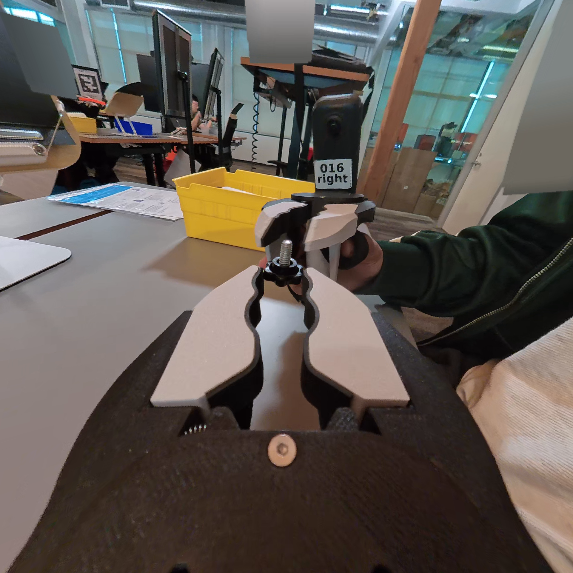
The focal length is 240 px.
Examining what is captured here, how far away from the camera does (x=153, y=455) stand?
4.9 cm

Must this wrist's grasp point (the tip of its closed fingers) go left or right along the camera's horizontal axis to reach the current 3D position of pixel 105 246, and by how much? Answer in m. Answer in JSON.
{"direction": "left", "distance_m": 0.292}

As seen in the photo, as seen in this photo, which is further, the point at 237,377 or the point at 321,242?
the point at 321,242

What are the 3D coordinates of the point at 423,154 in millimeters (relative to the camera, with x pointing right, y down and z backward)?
(2145, -2057, -3753)

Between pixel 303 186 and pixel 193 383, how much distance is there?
21.69 inches

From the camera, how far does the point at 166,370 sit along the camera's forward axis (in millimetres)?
71

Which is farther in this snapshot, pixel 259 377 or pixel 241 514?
pixel 259 377

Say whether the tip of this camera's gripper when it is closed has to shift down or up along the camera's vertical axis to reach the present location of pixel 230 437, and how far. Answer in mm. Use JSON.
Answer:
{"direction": "down", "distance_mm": 42}

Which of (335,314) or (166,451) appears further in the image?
(335,314)

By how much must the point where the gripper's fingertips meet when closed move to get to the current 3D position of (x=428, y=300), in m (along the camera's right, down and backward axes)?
(0.201, 0.029, -0.195)

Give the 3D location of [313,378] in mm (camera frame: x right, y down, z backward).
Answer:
(8, 27, -71)

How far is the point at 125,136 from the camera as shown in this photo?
2.077 meters

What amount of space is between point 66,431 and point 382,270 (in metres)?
0.337

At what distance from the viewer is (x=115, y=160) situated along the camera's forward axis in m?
2.367

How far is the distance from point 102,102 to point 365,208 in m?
3.938

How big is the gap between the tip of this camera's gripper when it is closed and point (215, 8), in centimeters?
725.2

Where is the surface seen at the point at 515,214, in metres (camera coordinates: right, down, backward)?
(0.306, -0.096, -0.321)

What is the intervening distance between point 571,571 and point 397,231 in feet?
11.302

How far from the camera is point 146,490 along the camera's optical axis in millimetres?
45

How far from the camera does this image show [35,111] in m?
0.270

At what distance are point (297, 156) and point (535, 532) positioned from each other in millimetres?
1824

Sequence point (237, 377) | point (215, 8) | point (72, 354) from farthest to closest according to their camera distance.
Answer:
1. point (215, 8)
2. point (72, 354)
3. point (237, 377)

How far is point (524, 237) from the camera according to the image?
312 mm

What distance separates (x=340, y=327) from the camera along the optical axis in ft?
0.281

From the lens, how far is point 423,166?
3838mm

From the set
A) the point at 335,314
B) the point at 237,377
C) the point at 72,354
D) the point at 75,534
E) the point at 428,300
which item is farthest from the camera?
the point at 428,300

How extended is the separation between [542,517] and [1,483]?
36.8 centimetres
